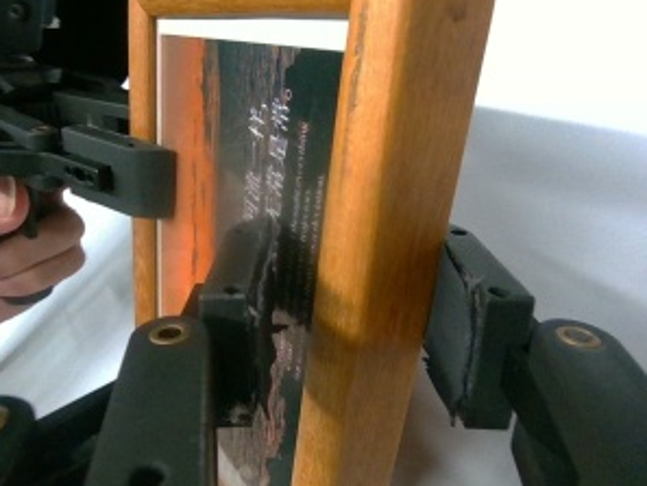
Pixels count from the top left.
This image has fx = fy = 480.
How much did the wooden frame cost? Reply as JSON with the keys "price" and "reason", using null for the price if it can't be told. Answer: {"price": null, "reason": "The photo doesn't show what the frame cost."}
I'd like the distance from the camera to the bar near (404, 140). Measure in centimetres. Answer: 7.4
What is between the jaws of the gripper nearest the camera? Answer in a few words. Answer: One side of a wooden frame.
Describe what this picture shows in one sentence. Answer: Two black grippers, one with a person's hand beside it, are at a wooden frame containing a dark and orange picture with white writing, against a pale background.
